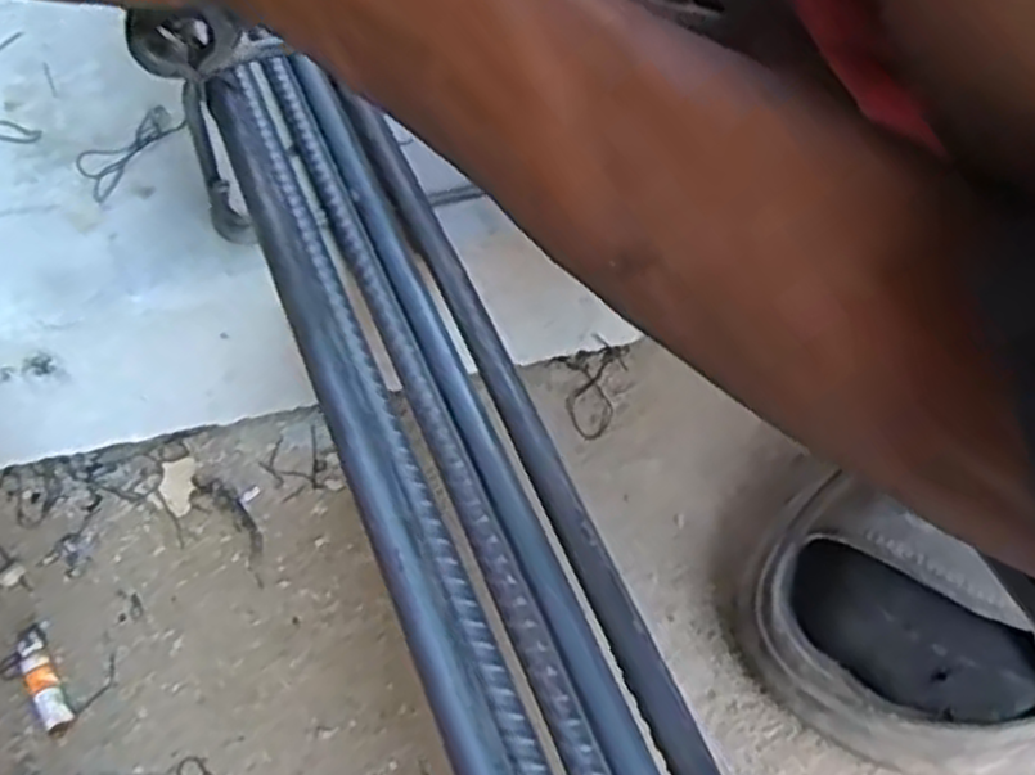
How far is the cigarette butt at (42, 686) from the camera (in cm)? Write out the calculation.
Opposite edges: (24, 632), (61, 731)
Real span: about 3.4 cm
Span in the image = sqrt((61 - 24)^2 + (731 - 632)^2) = 106 px
Focal length: about 990 px
Distance = focal length * real span / span in the image = 990 * 3.4 / 106 = 31.8 cm
